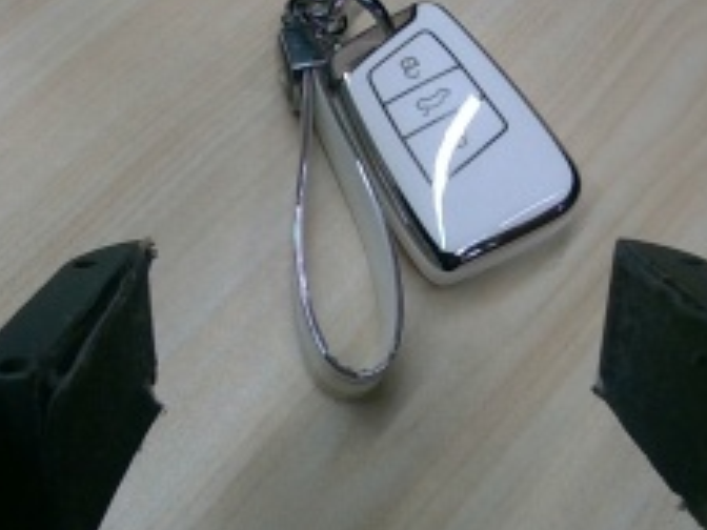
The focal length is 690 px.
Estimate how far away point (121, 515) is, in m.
0.133
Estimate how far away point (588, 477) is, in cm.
13.3
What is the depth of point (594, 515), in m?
0.130
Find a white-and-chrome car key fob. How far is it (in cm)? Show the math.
Position in the image: (465, 162)
Endpoints: (376, 181), (523, 95)
Apparent size = sqrt((523 - 376)^2 + (181 - 95)^2) = 170 px
Real size ≈ 3.9 cm
Depth = focal length * real size / apparent size = 690 * 3.9 / 170 = 15.8 cm
